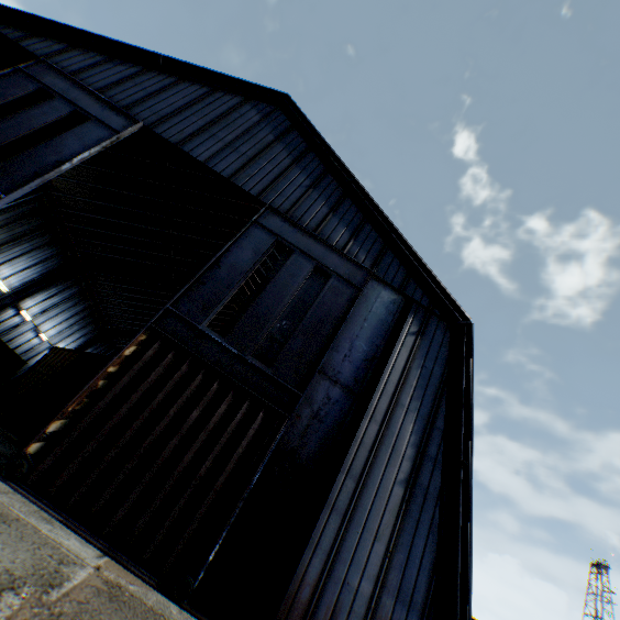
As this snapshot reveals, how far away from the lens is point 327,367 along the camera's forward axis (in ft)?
34.9

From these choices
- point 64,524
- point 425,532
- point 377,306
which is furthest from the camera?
point 377,306

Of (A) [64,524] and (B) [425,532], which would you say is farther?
(B) [425,532]

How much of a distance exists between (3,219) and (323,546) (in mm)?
25090

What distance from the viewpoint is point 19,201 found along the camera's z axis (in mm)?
20596

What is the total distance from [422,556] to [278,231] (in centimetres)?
1041

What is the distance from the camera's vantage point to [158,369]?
899cm

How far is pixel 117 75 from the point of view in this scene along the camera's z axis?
14074 millimetres

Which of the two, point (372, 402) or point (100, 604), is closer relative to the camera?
point (100, 604)

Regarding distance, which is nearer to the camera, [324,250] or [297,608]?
[297,608]

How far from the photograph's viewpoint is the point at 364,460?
31.7 ft

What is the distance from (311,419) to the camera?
9.74 meters

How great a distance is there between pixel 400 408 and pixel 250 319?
5286 millimetres

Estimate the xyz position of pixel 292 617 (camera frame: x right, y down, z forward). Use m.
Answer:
(-0.36, 6.61, 7.60)

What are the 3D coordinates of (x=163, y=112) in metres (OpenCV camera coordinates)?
(-5.84, -7.87, 13.83)

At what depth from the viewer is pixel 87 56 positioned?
554 inches

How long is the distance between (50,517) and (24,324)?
2863 centimetres

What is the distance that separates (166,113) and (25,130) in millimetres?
4838

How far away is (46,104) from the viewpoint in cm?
1204

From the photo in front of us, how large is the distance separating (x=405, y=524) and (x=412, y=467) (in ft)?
4.73

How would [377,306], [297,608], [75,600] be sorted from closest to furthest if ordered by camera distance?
[75,600]
[297,608]
[377,306]

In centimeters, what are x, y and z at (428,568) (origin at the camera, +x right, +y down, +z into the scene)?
(294, 644, 887)

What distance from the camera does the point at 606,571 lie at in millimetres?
74929
